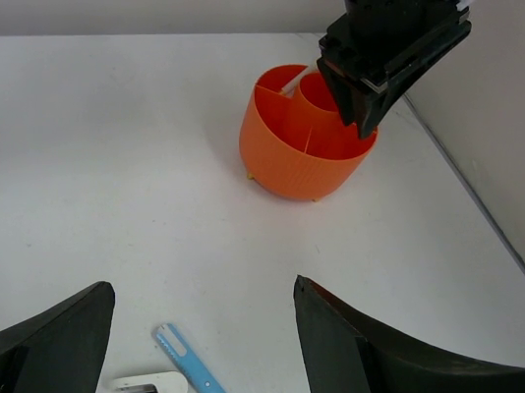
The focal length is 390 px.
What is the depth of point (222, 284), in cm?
40.9
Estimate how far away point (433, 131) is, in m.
0.628
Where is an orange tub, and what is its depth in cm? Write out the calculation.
Location: (284, 125)
Edges: (253, 93), (342, 182)
Apparent span = √((342 - 253)² + (182 - 93)²) = 126 px
Actual span ≈ 14.1 cm
Depth = focal length × actual span / apparent span = 390 × 14.1 / 126 = 43.6 cm
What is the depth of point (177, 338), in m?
0.361
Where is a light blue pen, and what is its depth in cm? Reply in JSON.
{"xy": [186, 359], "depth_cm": 35.4}
